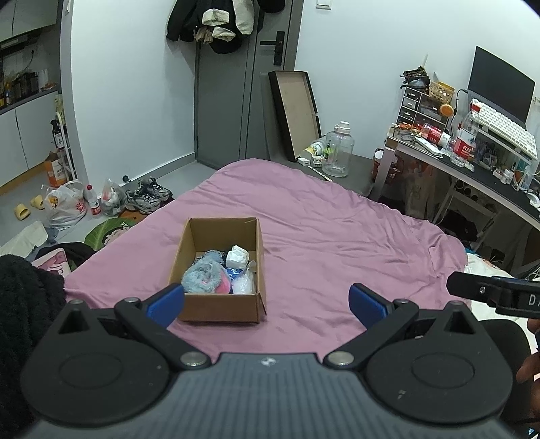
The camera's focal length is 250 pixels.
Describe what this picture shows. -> A black gripper is in the foreground of a small room, facing a pink-covered surface with an open brown box of assorted items on it, with a cluttered desk to the right and shoes and bags on the floor to the left.
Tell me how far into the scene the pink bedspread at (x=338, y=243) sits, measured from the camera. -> 627 millimeters
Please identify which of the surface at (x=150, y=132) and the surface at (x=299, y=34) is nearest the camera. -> The surface at (x=299, y=34)
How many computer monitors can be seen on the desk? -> There is one monitor on the desk.
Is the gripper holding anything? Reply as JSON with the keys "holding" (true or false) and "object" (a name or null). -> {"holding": false, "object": null}
